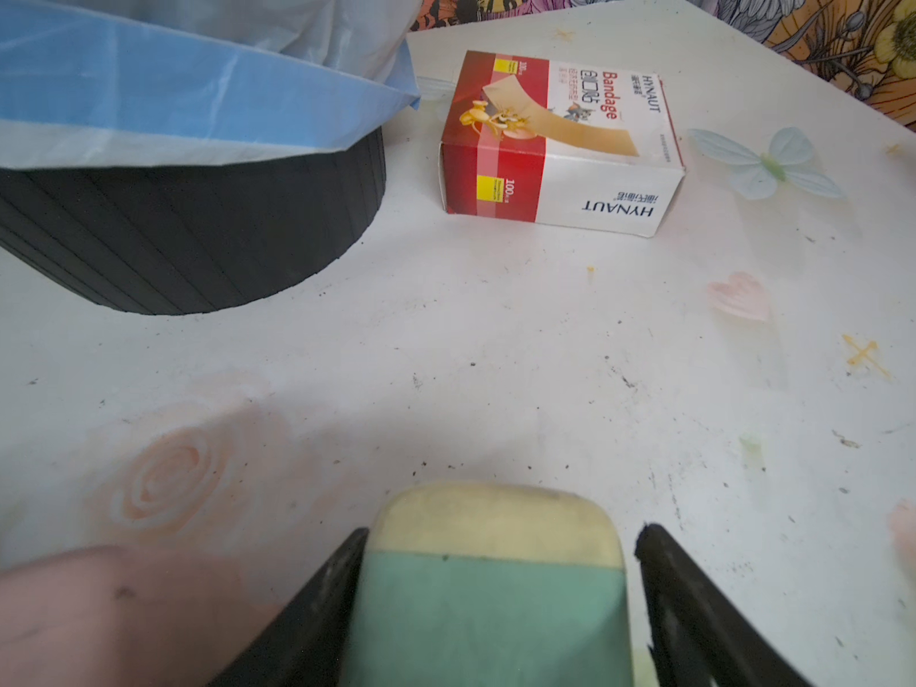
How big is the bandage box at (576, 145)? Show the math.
True span ≈ 13.0 cm
Edges: (444, 129), (680, 158)
Span in pixels = √((680 - 444)² + (158 - 129)²) = 238 px
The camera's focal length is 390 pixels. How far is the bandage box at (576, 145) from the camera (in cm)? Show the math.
Depth = focal length × true span / span in pixels = 390 × 13.0 / 238 = 21.3 cm
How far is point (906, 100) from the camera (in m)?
0.38
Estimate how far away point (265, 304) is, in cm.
19.4
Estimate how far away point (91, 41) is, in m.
0.10
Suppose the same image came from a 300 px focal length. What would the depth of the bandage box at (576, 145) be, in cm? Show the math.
Depth = focal length × true span / span in pixels = 300 × 13.0 / 238 = 16.4 cm
